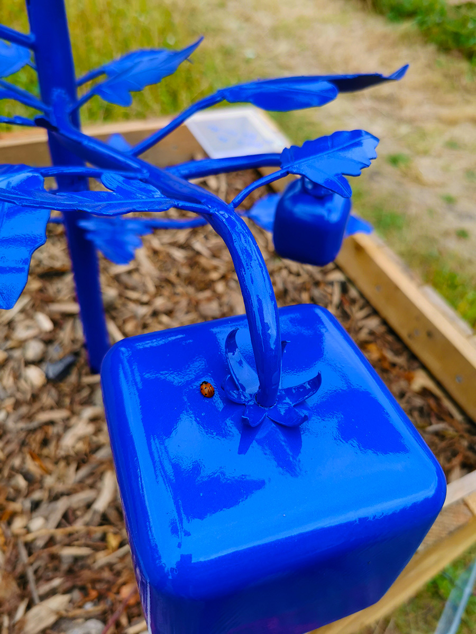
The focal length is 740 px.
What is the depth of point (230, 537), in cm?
32.0
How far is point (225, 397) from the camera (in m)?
0.36
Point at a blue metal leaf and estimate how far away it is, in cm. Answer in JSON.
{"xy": [302, 90], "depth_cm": 42.9}
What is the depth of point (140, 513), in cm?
32.6
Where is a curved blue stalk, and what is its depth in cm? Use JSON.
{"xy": [229, 235], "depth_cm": 34.4}
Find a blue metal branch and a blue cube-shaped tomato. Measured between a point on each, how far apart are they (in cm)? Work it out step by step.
Blue metal branch: at (224, 165), depth: about 42.3 cm
Blue cube-shaped tomato: at (310, 223), depth: about 43.1 cm
Offset in the image plane: about 5.9 cm
Depth offset = 43.1 - 42.3 = 0.8 cm
Total distance = sqrt(offset in the image plane^2 + depth offset^2) = sqrt(5.9^2 + 0.8^2) = 6.0 cm
